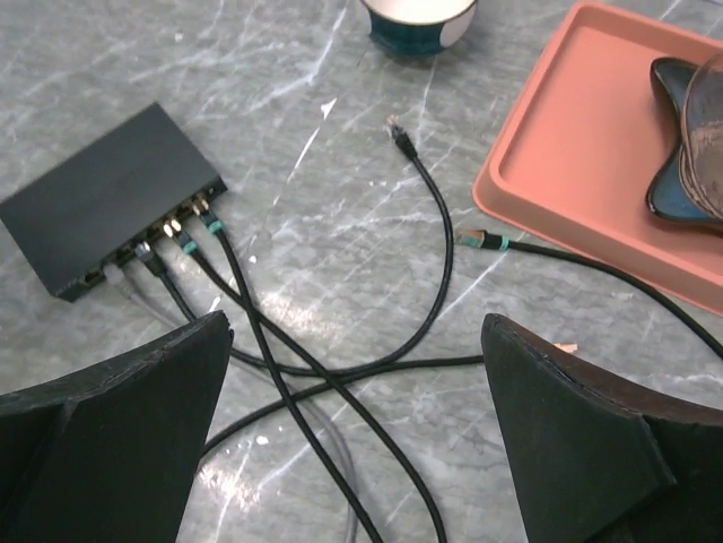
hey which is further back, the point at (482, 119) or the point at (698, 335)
The point at (482, 119).
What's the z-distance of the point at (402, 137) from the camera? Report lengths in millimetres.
Roughly 390mm.
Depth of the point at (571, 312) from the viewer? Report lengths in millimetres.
Roughly 356mm.
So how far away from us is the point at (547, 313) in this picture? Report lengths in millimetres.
Roughly 356mm.
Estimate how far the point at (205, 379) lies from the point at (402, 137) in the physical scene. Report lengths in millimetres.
Roughly 311mm.
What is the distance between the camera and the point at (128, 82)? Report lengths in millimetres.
Roughly 429mm.
